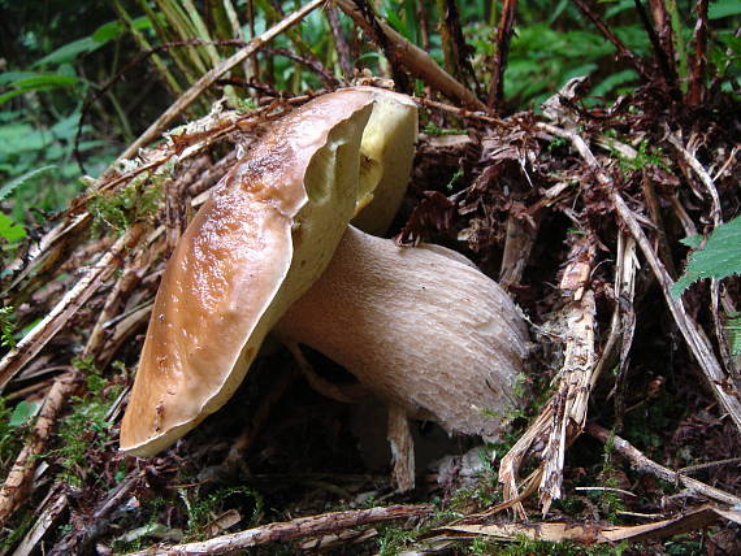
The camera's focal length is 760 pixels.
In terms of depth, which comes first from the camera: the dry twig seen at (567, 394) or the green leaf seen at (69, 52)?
dry twig

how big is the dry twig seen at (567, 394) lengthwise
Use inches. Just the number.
4.2

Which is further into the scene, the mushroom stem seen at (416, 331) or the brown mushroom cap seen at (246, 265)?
mushroom stem

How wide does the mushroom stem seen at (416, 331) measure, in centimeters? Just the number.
6.6

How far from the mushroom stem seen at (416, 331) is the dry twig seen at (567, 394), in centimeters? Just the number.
6.3

